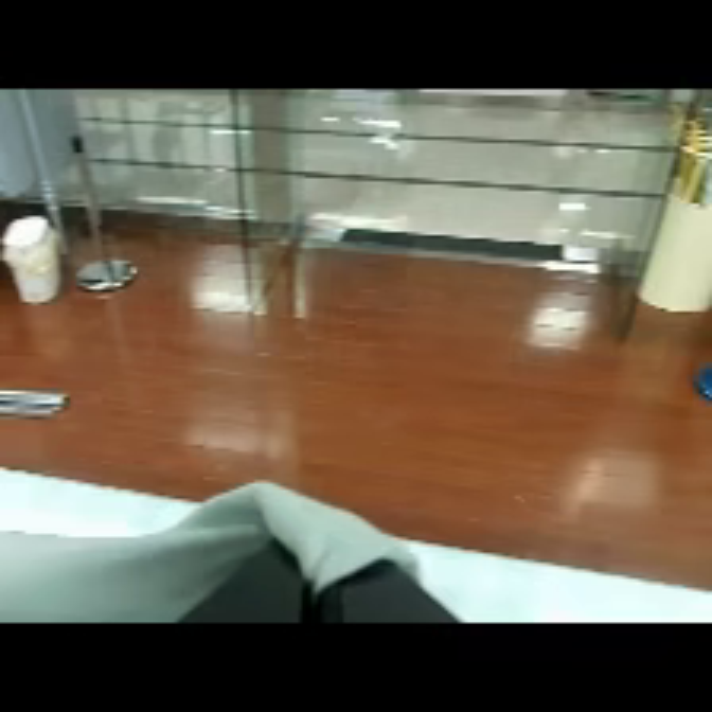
[request] From the camera, how far is the point at (x=274, y=599)? No need to be exact. Tell me briefly.
[reply] 14cm, roughly.
